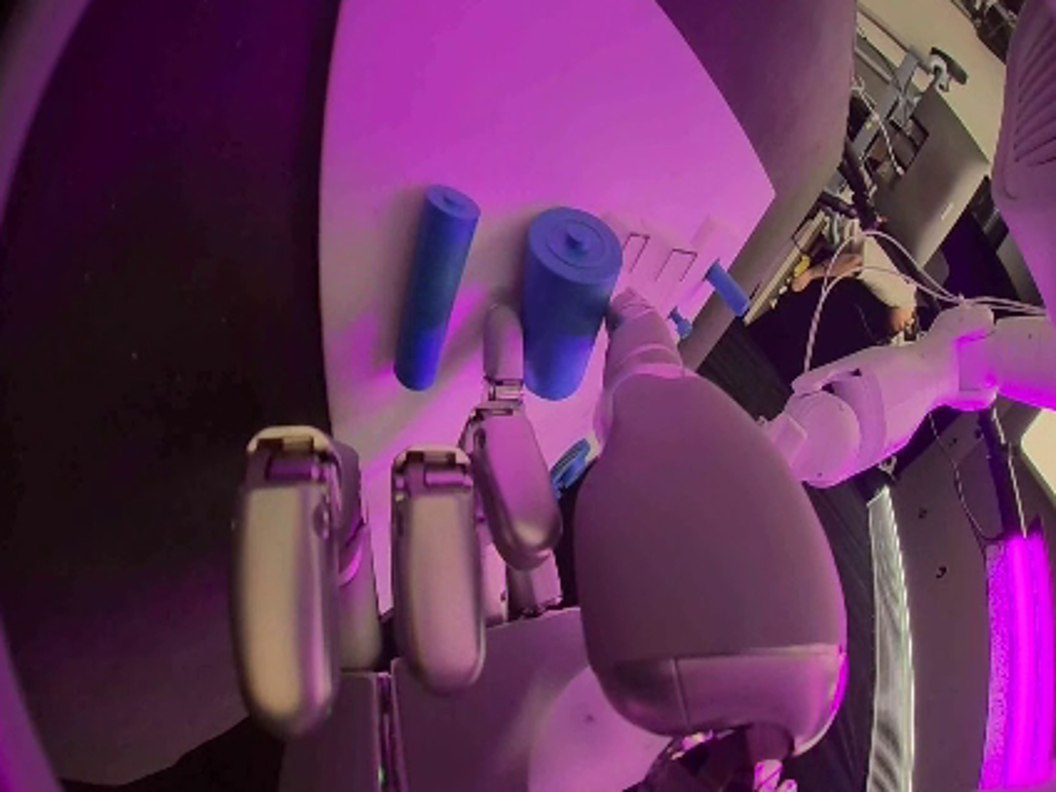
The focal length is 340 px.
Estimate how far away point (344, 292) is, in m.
0.076
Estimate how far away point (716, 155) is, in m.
0.155
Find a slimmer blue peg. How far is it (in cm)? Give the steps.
Position in the image: (432, 287)
Edges: (411, 387), (455, 190)
Apparent size = √((455 - 411)² + (387 - 190)²) = 202 px
True size ≈ 4.8 cm
Depth = focal length × true size / apparent size = 340 × 4.8 / 202 = 8.1 cm
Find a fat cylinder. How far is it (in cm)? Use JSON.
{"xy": [569, 305], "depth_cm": 11.1}
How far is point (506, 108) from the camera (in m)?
0.072
